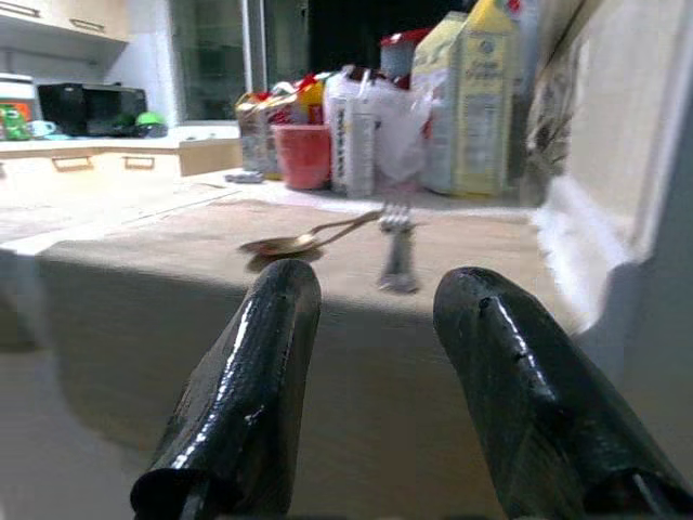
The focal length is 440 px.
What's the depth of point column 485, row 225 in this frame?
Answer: about 37.2 centimetres
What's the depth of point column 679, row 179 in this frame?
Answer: about 15.3 centimetres
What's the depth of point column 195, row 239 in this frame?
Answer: about 33.1 centimetres
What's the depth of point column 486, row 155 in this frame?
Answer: about 51.2 centimetres
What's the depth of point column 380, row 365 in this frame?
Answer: about 21.9 centimetres
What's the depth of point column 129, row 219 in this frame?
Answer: about 39.9 centimetres
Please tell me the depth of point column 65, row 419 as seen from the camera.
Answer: about 37.1 centimetres
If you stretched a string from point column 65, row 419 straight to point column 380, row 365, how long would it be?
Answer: about 31.1 centimetres
